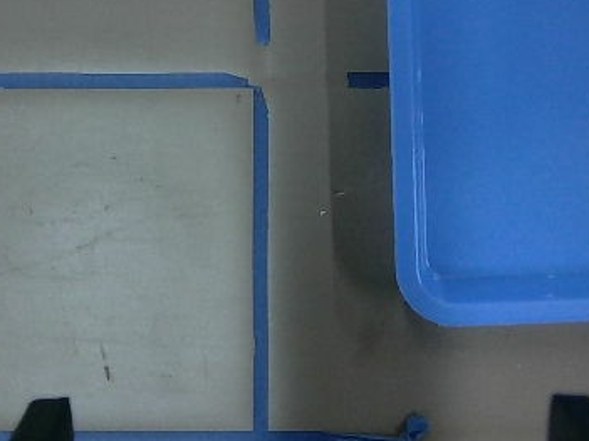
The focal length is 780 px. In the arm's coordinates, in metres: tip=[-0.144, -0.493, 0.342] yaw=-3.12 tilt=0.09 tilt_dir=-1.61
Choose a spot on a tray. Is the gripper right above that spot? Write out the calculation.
Tray: at (588, 37)
Where the gripper would land: (275, 201)
Gap right in the picture ≈ 0.204 m
Gap up in the picture ≈ 0.104 m
Picture right, in the arm's axes = (cos(yaw), sin(yaw)) = (cos(-3.12), sin(-3.12)) = (-1.000, -0.022)
Picture up, in the arm's axes = (-sin(yaw), cos(yaw)) = (0.022, -1.000)
Move = gap right × picture right + gap up × picture up = 0.204 × (-1.000, -0.022) + 0.104 × (0.022, -1.000) = (-0.202, -0.108) m
Target = tip + move = (-0.144, -0.493) + (-0.202, -0.108) = (-0.346, -0.601) m
Length of the move = √((-0.202)² + (-0.108)²) = 0.229 m
Lined up (within 0.02 m)? 0.229 ≥ 0.02, so no
